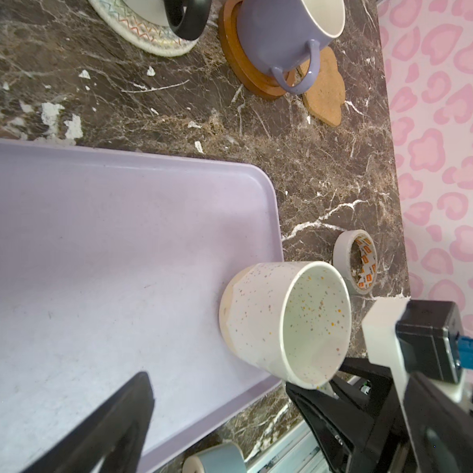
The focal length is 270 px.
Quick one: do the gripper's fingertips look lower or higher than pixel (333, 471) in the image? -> higher
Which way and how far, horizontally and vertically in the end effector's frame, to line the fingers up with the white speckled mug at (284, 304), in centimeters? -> right 1 centimeter, then down 3 centimeters
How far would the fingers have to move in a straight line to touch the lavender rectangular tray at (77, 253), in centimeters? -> 17 centimeters
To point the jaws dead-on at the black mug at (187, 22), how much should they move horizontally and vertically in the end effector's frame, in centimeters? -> left 6 centimeters, up 13 centimeters
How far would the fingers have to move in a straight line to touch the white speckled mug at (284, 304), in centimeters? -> 9 centimeters
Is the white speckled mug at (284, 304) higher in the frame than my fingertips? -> yes
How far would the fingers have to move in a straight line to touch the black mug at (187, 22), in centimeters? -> 21 centimeters
